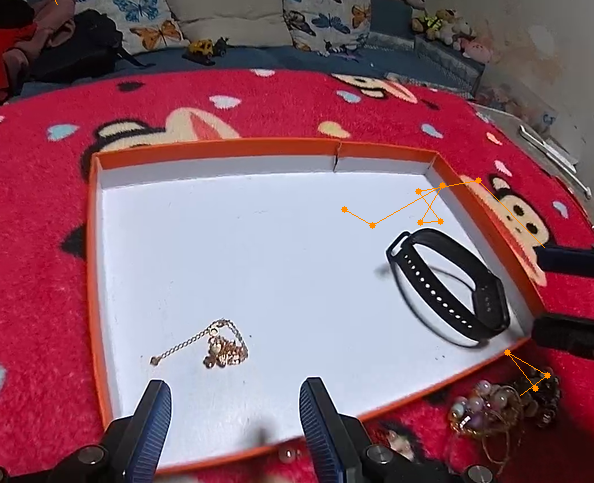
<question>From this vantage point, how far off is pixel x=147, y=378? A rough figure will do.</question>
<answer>approximately 15 cm</answer>
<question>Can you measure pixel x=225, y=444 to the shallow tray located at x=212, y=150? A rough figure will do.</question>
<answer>approximately 19 cm</answer>
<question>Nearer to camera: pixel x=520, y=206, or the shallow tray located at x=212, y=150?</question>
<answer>the shallow tray located at x=212, y=150</answer>
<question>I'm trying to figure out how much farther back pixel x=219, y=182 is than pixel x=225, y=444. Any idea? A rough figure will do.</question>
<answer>approximately 11 cm</answer>
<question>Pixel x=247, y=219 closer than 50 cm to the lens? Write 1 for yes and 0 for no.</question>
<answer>1</answer>
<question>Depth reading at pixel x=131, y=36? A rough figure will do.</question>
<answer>approximately 117 cm</answer>
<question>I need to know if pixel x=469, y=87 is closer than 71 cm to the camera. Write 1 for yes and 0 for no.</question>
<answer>0</answer>
